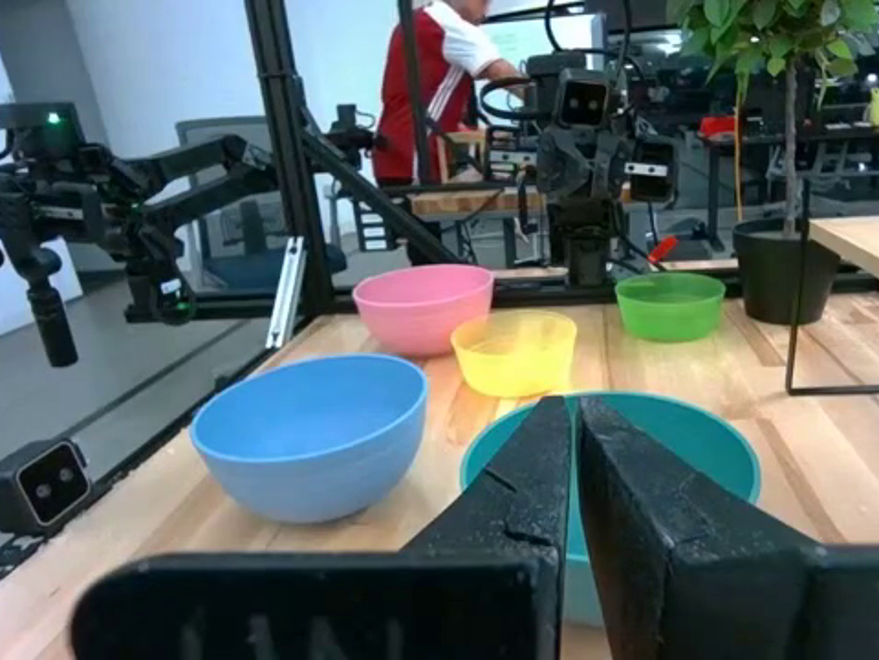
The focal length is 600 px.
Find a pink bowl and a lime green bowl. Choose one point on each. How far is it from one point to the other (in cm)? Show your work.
Pink bowl: pixel (416, 310), depth: about 58.1 cm
Lime green bowl: pixel (685, 308), depth: about 61.2 cm
Difference in the image plane: about 27.0 cm
Depth difference = 61.2 - 58.1 = 3.1 cm
Total distance = sqrt(difference in the image plane^2 + depth difference^2) = sqrt(27.0^2 + 3.1^2) = 27.2 cm
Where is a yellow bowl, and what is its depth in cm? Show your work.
Position in the image: (506, 365)
Edges: (456, 353), (572, 353)
Apparent size = 572 - 456 = 116 px
Real size: about 10.3 cm
Depth = focal length * real size / apparent size = 600 * 10.3 / 116 = 53.3 cm
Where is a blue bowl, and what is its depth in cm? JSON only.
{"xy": [306, 433], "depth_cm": 45.0}
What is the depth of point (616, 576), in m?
0.080
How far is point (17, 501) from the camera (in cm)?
36.9
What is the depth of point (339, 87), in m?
3.968
